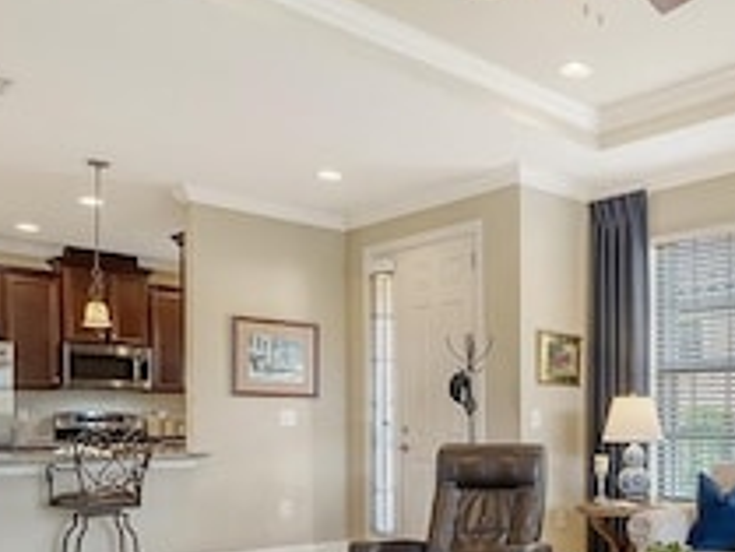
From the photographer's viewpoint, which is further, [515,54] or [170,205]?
[170,205]

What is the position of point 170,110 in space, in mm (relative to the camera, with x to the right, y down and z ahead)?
(-912, -812, 5309)

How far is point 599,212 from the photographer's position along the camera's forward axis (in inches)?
237

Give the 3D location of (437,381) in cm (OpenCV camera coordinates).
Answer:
(54, 76, 650)

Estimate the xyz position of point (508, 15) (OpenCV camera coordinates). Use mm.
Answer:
(664, -1133, 4138)

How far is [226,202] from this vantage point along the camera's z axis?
714 cm

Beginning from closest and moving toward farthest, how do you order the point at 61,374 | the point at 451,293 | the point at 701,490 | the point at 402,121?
1. the point at 701,490
2. the point at 402,121
3. the point at 451,293
4. the point at 61,374

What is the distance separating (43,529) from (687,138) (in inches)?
184

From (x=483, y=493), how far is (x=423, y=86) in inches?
79.6

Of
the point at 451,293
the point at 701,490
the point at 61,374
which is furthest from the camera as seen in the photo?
the point at 61,374

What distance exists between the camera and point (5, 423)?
8.94 meters

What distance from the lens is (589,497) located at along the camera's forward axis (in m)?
5.78

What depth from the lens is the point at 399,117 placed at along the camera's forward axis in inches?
200

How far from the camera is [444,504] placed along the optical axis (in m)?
4.47

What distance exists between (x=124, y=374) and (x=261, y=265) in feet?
9.28

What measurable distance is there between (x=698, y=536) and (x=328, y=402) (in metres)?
3.79

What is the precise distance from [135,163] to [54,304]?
130 inches

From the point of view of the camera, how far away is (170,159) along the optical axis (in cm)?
630

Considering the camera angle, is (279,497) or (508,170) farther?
(279,497)

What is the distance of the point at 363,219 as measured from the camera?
7474 mm

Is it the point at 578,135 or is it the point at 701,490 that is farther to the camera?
the point at 578,135

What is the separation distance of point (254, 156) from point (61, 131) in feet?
3.30

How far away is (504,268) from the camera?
234 inches
